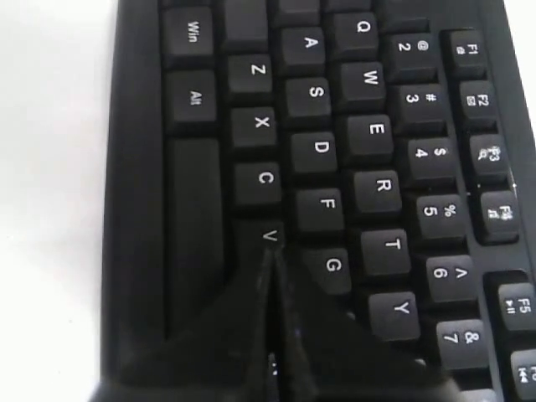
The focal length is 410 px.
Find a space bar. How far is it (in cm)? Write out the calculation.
Location: (194, 218)
Edges: (167, 238), (223, 237)
Apparent span = sqrt((223 - 167)^2 + (238 - 237)^2) = 56 px
Actual span: about 1.8 cm
Distance = focal length * actual span / apparent span = 410 * 1.8 / 56 = 13.2 cm
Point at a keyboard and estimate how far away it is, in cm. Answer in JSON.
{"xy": [350, 136], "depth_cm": 13.5}
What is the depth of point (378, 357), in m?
0.062
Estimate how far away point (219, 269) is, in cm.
12.5
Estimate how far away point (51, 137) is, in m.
0.149
